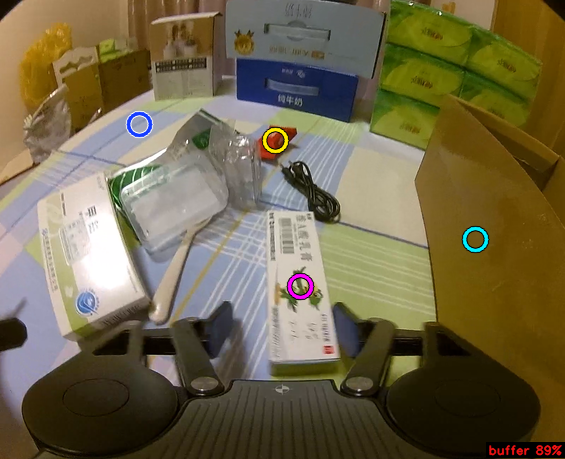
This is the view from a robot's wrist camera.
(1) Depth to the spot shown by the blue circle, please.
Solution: I'd estimate 15.2 inches.
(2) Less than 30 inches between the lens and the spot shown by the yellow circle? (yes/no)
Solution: Yes.
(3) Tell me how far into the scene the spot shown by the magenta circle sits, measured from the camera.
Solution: Depth: 6.5 inches.
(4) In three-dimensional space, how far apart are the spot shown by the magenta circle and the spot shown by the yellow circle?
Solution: About 8.2 inches, straight-line.
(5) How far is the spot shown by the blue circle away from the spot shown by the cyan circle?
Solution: Close to 19.8 inches.
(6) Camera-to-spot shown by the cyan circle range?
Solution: About 5.8 inches.
